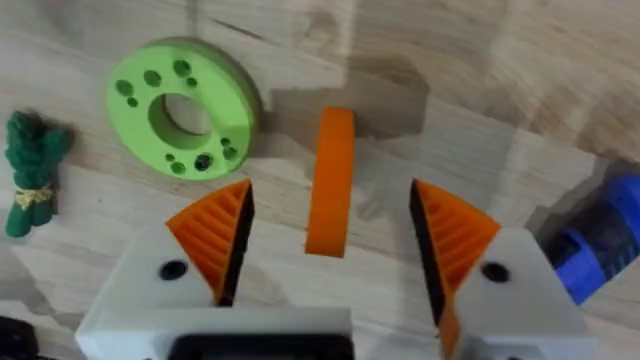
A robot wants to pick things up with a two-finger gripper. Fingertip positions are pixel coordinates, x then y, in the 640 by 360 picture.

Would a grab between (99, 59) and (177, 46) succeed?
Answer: No

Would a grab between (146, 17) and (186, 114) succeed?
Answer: Yes

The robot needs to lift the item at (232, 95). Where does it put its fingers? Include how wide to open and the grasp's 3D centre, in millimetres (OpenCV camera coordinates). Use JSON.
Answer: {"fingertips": [[112, 45], [187, 106]], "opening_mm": 52, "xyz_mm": [-104, -58, 220]}

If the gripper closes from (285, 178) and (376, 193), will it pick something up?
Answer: Yes

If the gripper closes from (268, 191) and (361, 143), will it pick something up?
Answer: No

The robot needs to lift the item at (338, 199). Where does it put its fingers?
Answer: [[291, 183], [371, 191]]

